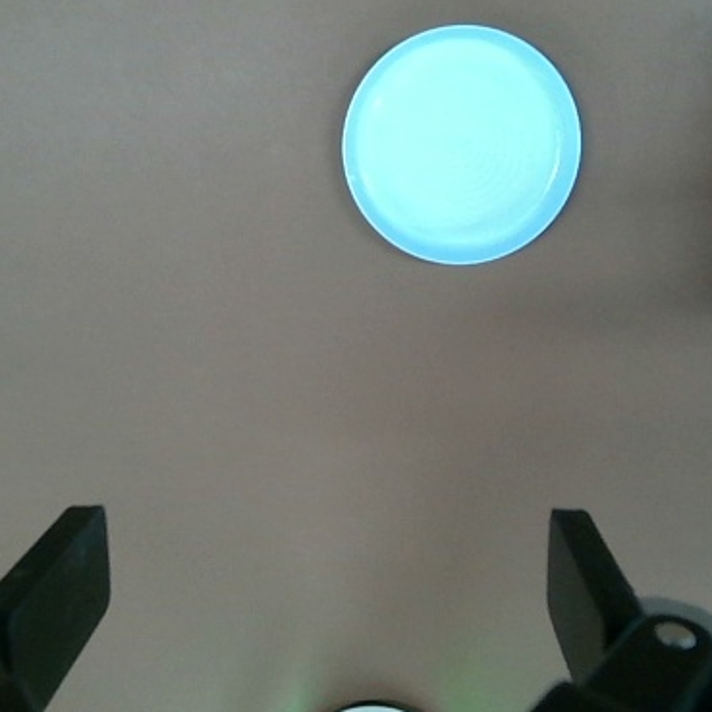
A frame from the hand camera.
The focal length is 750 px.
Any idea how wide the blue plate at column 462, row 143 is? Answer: Just about 184 mm.
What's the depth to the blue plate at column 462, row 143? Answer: Roughly 594 mm from the viewpoint.
